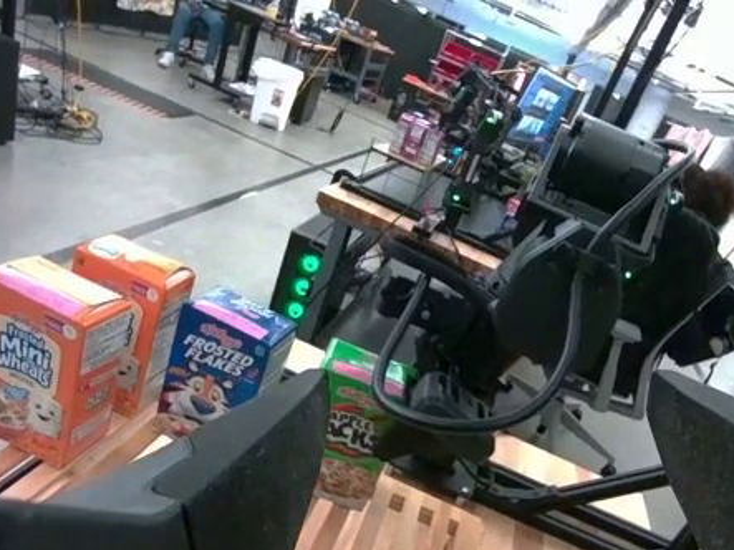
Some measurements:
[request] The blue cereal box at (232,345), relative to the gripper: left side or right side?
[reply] Left
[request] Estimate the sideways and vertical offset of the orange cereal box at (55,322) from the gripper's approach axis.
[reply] Left 0.25 m, down 0.06 m
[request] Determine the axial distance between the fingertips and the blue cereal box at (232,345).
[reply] ~0.25 m
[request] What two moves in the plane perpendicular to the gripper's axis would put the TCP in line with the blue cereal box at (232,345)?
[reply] Left 0.16 m, down 0.10 m
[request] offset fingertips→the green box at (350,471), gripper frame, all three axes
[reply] Left 0.09 m, down 0.21 m, forward 0.25 m
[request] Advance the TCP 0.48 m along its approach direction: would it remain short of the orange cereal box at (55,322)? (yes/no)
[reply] No
